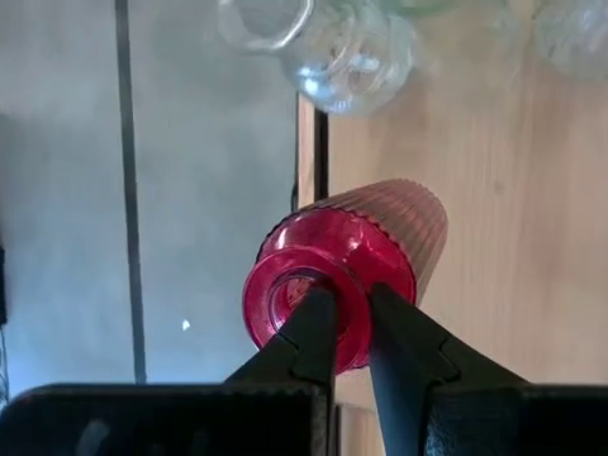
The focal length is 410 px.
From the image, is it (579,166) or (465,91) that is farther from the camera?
(465,91)

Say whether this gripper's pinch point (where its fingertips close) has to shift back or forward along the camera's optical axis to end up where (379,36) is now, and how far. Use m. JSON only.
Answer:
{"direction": "forward", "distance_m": 0.103}

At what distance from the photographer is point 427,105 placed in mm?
264

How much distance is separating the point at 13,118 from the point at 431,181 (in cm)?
246.5

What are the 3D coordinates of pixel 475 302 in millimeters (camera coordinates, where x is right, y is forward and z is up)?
(112, 263, -48)

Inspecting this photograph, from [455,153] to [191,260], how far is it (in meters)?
1.48

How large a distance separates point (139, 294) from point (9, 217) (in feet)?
3.33

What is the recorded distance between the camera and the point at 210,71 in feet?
4.89

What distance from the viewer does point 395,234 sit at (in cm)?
11.3

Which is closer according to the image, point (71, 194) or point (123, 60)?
point (123, 60)

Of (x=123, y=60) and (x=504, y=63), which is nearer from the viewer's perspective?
(x=504, y=63)

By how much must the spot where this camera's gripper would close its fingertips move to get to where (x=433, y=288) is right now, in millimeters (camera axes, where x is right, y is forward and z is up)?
(74, 166, -21)

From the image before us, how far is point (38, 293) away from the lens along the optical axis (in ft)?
7.12

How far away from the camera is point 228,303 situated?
5.136 ft

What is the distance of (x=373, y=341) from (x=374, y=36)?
0.17 metres

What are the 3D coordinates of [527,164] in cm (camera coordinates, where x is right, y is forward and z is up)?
(13.4, 24.1, 3.8)

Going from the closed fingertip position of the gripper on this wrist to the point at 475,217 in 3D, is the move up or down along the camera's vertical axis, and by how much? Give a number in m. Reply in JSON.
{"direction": "up", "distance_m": 0.027}

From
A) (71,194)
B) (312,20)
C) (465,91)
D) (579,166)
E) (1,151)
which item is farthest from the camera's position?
(1,151)

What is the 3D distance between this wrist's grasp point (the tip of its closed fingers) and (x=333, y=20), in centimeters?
14.2

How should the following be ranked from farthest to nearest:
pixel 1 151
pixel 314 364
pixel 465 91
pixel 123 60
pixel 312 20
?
pixel 1 151
pixel 123 60
pixel 465 91
pixel 312 20
pixel 314 364

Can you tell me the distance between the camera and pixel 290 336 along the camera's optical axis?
0.240 feet

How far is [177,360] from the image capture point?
1733 mm

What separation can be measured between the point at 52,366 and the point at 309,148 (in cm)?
242.2

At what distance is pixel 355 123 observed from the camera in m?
0.29

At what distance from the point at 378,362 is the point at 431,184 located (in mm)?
198

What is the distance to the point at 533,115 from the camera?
0.775 ft

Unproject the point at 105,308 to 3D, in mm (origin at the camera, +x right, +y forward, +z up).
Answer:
(-918, 1923, -374)
